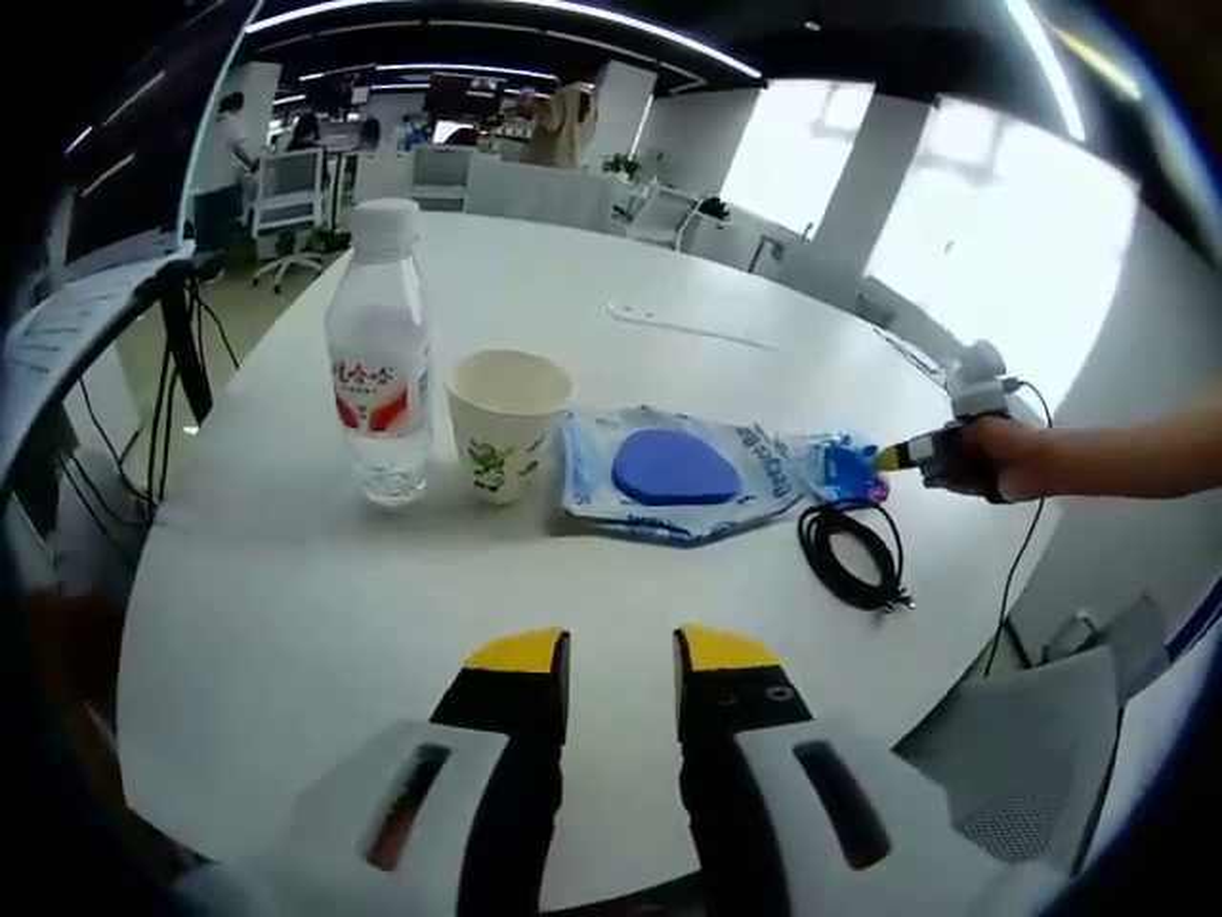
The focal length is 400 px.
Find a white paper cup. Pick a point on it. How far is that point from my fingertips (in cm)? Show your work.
Where the fingertips would meet: pixel (615, 612), depth ≈ 12.4 cm
White paper cup: pixel (506, 392), depth ≈ 24.7 cm
Forward = object depth - fingertip depth = 24.7 - 12.4 = 12.3 cm
Right of the fingertips ≈ -7.1 cm
Down from the fingertips ≈ -9.1 cm
Total distance = √(forward² + right² + down²) = √(12.3² + (-7.1)² + (-9.1)²) = 16.9 cm
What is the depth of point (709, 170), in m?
3.978
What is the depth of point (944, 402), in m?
0.964
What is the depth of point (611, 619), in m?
0.220
